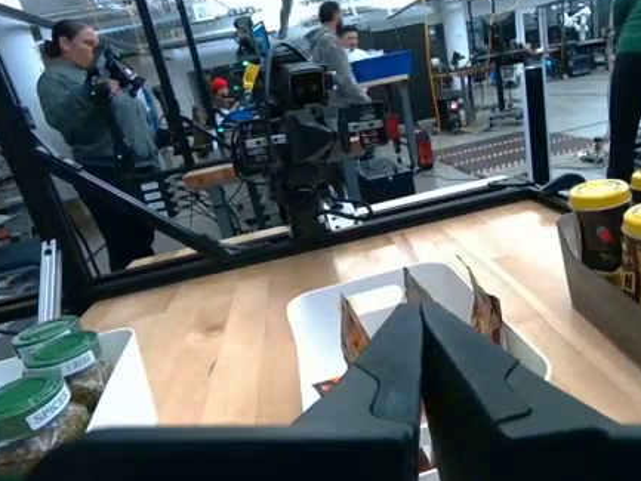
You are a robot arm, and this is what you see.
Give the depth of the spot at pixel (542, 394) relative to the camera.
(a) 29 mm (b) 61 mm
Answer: (b)
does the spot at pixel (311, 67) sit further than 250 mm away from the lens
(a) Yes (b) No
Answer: (a)
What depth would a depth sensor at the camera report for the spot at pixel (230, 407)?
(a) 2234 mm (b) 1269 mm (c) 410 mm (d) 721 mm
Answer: (c)
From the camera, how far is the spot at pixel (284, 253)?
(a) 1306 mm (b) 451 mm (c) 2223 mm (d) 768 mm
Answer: (d)
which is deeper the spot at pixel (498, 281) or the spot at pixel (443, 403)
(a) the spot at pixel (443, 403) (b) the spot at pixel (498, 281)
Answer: (b)
